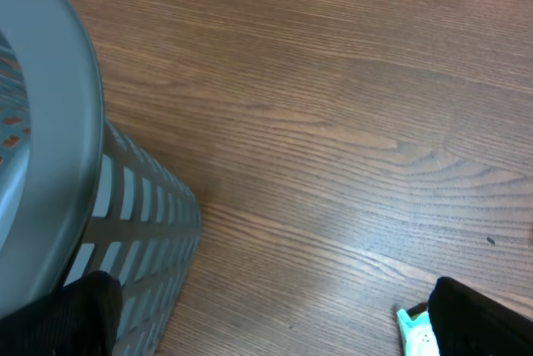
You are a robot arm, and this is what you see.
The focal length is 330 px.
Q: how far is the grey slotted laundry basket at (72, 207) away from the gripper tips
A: approx 58 millimeters
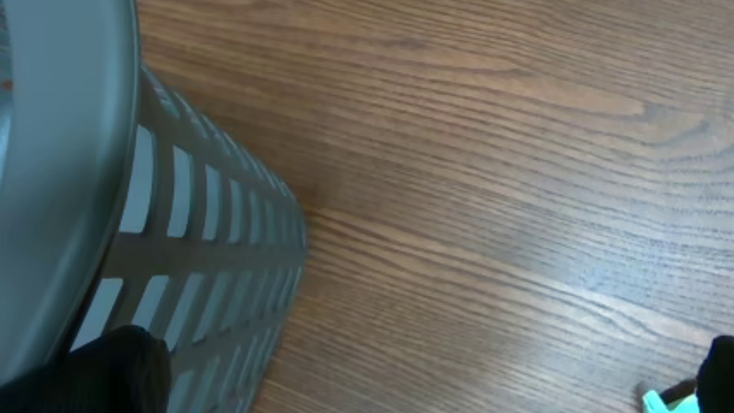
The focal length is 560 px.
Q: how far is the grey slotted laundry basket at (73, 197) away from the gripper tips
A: approx 61 millimeters
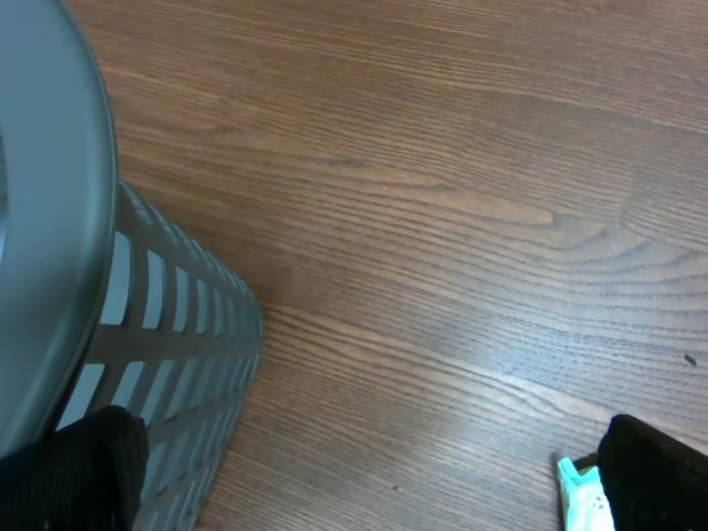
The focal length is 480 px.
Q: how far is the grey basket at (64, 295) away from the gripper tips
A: approx 60 millimeters
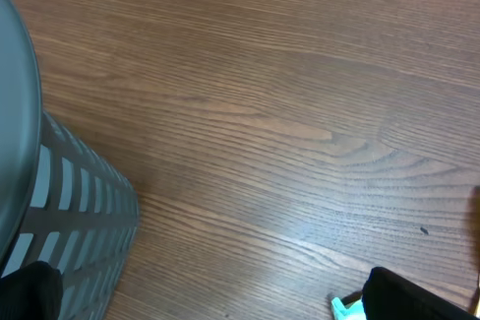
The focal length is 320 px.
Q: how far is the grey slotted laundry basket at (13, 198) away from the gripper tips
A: approx 58 millimeters
